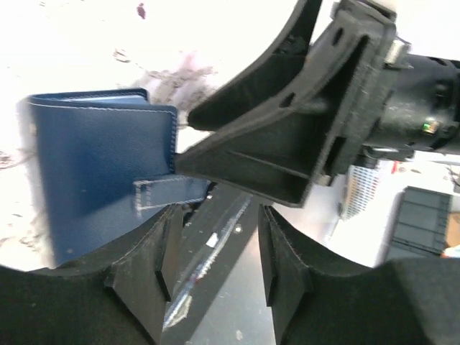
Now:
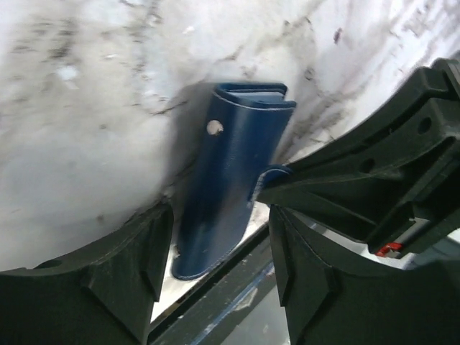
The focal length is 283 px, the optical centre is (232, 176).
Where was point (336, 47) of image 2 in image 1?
[147, 21]
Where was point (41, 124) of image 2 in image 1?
out of view
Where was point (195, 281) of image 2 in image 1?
hidden
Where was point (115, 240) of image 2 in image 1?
on the gripper
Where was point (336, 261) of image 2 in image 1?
on the gripper
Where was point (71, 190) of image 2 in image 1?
out of view
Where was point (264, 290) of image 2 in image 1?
[206, 294]
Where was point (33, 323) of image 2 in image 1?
on the gripper
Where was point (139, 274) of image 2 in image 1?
on the gripper
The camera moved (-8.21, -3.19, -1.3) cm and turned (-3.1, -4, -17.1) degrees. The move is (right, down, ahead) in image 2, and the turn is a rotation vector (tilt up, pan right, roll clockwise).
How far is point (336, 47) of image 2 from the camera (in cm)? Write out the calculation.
Same point in image 1: (147, 21)
Lens distortion: small
With the camera's turn undone = (147, 21) rotated by (3.1, 4, 17.1) degrees = (218, -13)
Shift in x = 218 − 336 = -118 px
Pixels from centre = 218 − 232 = -14 px
Depth = (focal length × move right − pixels from centre × move ahead) / shift = (283 × (-8.21) − (-14) × (-1.3)) / (-118) = (-2323.43 − 18.2) / (-118) = -2341.63 / (-118) = 19.8 cm
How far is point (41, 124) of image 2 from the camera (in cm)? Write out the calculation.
Same point in image 1: out of view, so can't triangulate
Depth ≈ 9.1 cm
